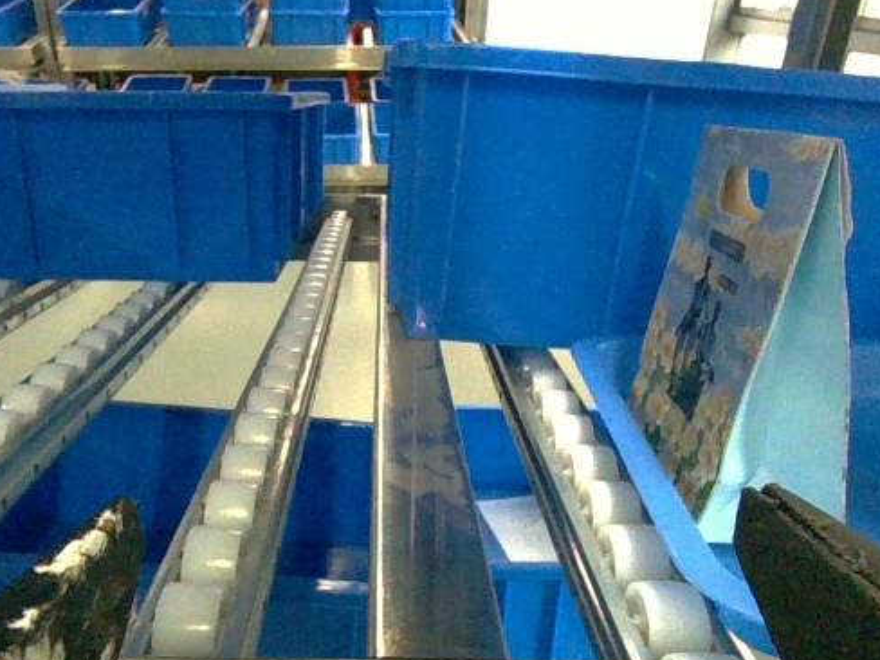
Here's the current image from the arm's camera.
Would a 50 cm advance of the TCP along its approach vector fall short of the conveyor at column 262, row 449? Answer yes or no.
no
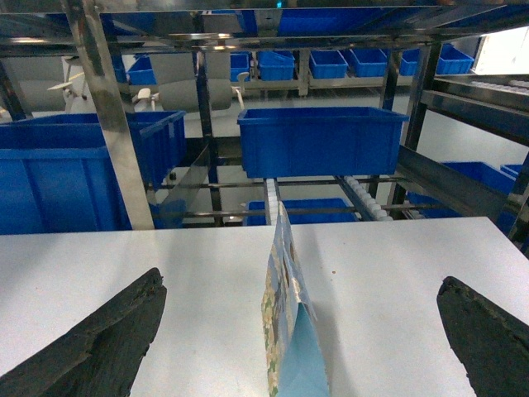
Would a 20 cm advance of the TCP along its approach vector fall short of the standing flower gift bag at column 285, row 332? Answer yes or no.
no
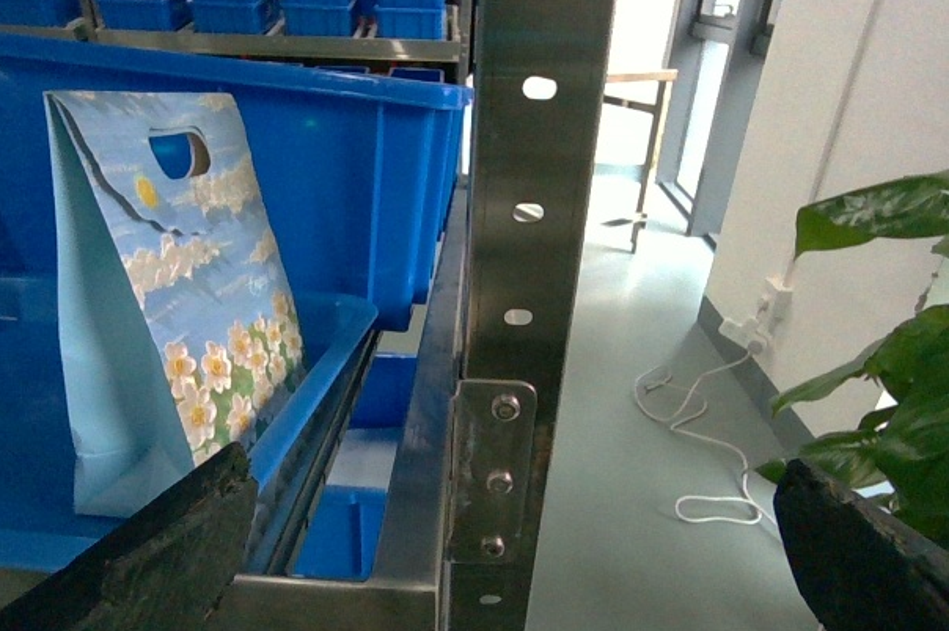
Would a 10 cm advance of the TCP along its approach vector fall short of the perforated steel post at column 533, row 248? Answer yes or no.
yes
